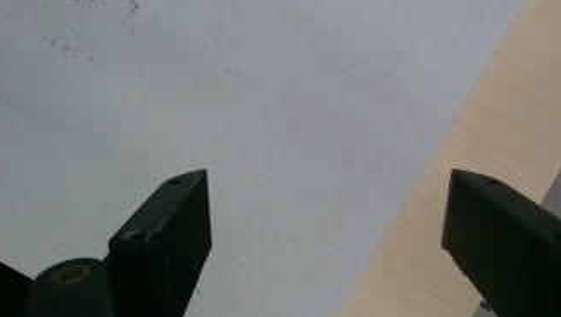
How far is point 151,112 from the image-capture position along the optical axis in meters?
0.320

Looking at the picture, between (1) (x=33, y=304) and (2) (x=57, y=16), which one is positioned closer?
(1) (x=33, y=304)

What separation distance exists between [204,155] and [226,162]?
0.065 feet

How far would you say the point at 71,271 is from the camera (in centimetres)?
6.4

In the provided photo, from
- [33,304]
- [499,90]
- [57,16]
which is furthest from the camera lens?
[499,90]

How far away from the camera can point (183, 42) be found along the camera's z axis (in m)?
0.320

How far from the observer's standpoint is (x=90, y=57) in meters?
0.320

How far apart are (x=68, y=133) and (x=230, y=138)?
0.136 metres

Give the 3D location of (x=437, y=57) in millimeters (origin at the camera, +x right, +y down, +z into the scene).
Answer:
(135, -87, 320)

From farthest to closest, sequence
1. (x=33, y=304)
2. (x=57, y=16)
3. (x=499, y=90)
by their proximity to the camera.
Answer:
1. (x=499, y=90)
2. (x=57, y=16)
3. (x=33, y=304)

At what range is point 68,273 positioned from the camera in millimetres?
64

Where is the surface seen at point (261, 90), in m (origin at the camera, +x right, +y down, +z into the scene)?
(-0.016, -0.057, 0.320)

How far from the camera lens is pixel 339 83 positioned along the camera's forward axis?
32.0 centimetres

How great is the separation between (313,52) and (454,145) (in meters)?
0.155

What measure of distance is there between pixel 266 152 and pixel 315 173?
45 mm

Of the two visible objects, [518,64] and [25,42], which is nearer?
[25,42]

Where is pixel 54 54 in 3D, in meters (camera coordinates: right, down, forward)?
(-0.187, -0.087, 0.320)

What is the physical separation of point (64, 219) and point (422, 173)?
1.034 feet

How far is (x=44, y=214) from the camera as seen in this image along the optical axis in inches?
12.62

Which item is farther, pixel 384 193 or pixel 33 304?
pixel 384 193

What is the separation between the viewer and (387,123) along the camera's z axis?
0.321 m

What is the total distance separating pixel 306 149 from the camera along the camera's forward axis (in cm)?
32.1

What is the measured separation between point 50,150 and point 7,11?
11.9 cm
